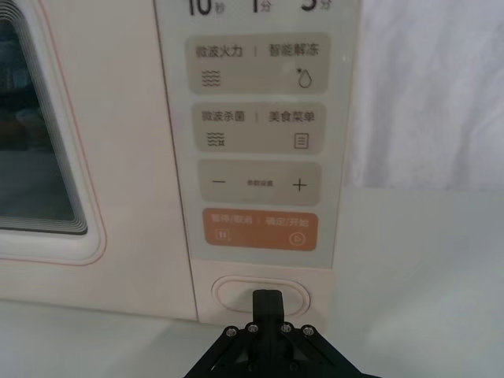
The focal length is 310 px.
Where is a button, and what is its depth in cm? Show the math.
Location: (231, 181)
Opposite edges: (200, 181), (320, 184)
Apparent size = √((320 - 200)² + (184 - 181)²) = 120 px
True size ≈ 5.6 cm
Depth = focal length · true size / apparent size = 310 · 5.6 / 120 = 14.5 cm
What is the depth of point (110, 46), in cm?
13.0
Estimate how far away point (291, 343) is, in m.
0.132
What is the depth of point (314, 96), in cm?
12.5
